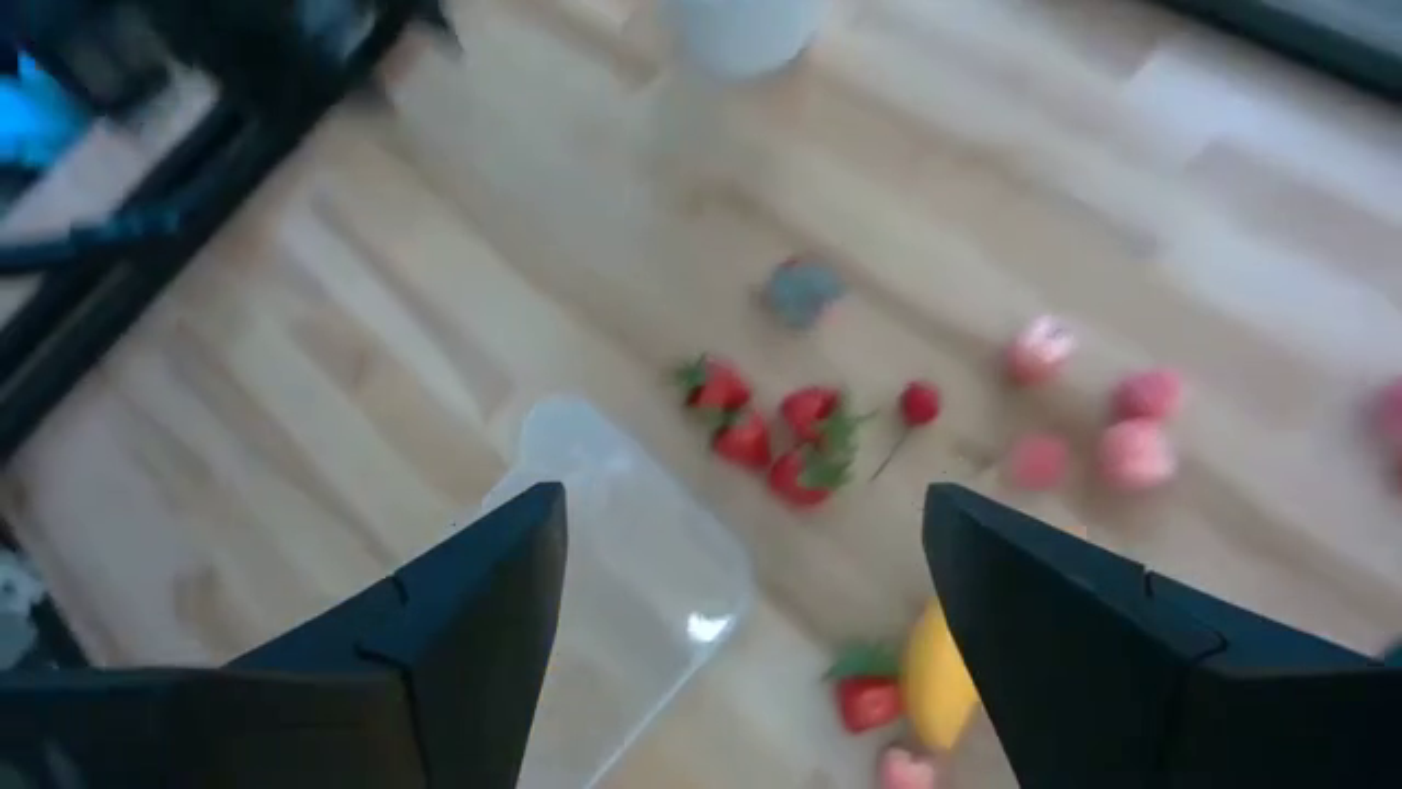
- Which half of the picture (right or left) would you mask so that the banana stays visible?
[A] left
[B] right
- A
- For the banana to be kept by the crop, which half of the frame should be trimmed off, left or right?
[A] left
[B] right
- A
